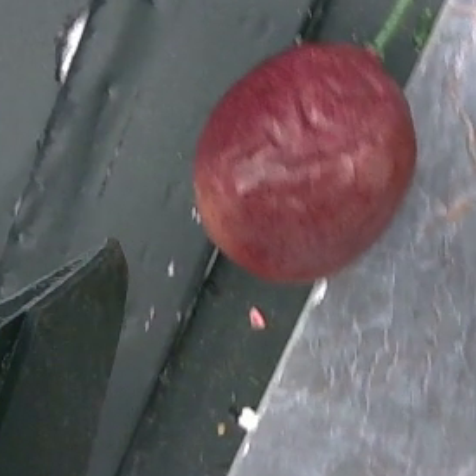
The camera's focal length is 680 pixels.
Suppose a half-photo thumbnail must exclude the black rail at (120, 18). Which half, left or right, should it show?
right

Cropping away the upper part of the picture bit by bit, which of the round dark red fruit at (303, 163) or the black rail at (120, 18) is the last to remain?
the round dark red fruit

In the horizontal range covered by the round dark red fruit at (303, 163) and the black rail at (120, 18), is the round dark red fruit at (303, 163) at the left or right end?
right

